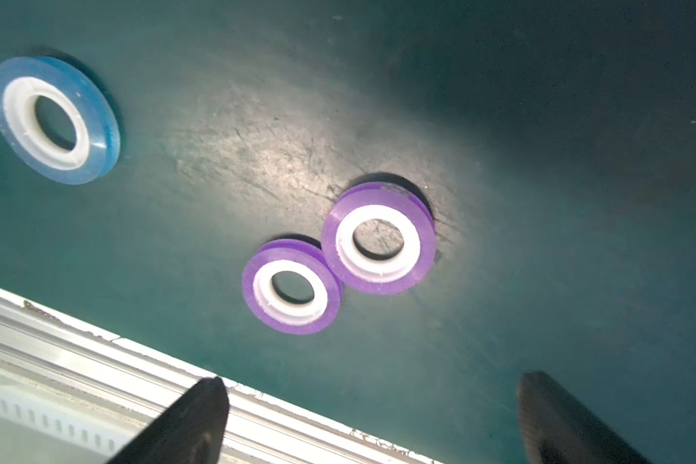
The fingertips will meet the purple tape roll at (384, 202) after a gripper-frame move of 7 millimeters to the right, 29 millimeters up and 72 millimeters forward.
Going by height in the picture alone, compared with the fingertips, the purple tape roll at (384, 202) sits higher.
